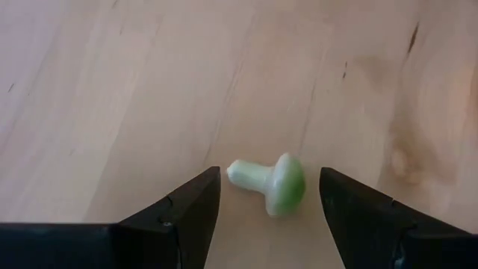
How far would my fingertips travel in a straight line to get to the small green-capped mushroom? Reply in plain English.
About 7 mm.
